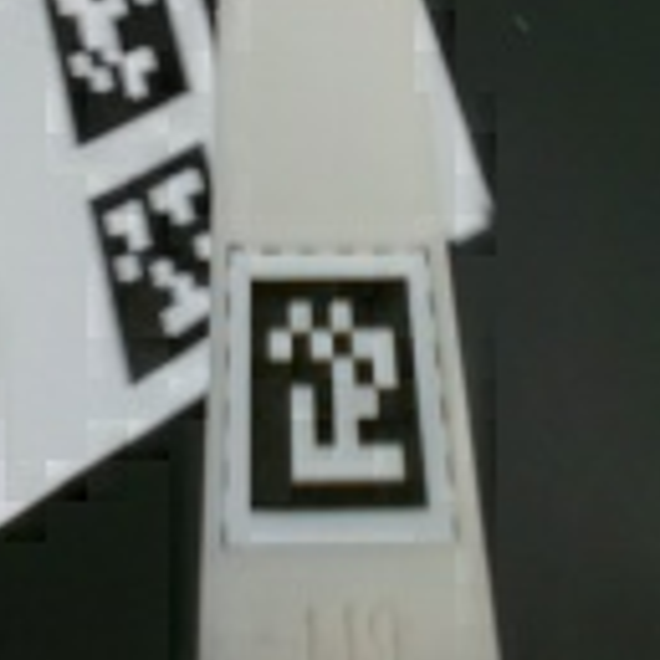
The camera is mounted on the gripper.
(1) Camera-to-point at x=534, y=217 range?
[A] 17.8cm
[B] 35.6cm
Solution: [B] 35.6cm
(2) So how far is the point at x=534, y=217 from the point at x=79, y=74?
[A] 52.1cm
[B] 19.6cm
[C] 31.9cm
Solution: [B] 19.6cm
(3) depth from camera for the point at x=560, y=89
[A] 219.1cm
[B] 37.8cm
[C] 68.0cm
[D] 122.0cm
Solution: [B] 37.8cm
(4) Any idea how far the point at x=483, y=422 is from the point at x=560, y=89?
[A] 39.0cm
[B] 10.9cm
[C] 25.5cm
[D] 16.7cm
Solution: [B] 10.9cm
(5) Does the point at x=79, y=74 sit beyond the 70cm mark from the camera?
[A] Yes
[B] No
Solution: [B] No
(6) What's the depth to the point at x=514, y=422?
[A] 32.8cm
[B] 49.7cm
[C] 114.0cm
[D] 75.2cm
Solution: [A] 32.8cm
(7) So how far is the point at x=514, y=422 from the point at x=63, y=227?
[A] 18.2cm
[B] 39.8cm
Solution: [A] 18.2cm
